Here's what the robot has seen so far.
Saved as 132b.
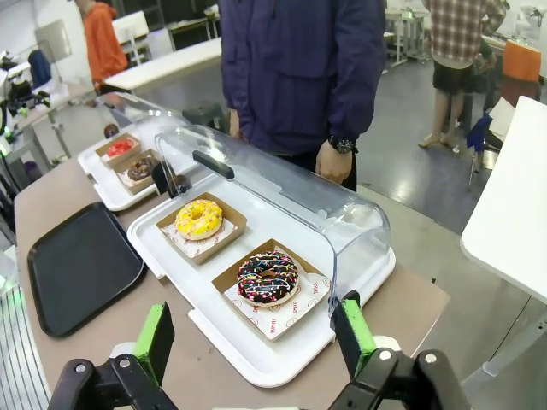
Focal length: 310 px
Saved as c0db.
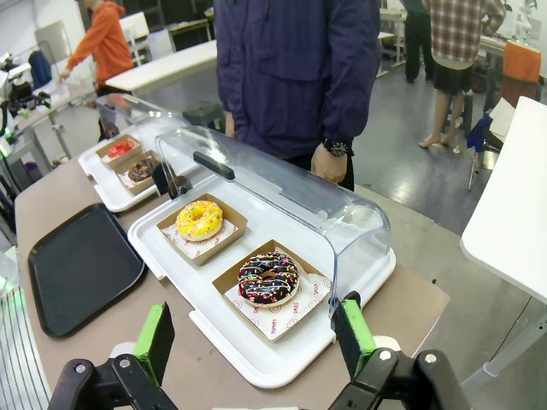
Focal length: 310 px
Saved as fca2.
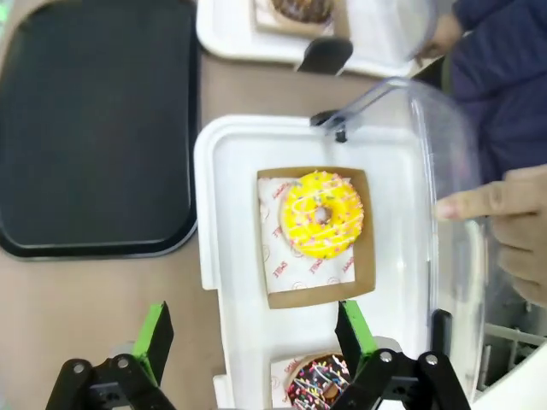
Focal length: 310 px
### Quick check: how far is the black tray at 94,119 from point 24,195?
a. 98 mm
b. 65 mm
a.

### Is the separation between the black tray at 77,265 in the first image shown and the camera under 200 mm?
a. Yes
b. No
b.

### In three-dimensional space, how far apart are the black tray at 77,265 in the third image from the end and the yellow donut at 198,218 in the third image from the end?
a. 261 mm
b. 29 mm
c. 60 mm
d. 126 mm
a.

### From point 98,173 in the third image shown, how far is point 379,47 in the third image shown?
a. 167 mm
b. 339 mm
b.

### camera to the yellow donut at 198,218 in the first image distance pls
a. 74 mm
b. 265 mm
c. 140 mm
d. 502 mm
d.

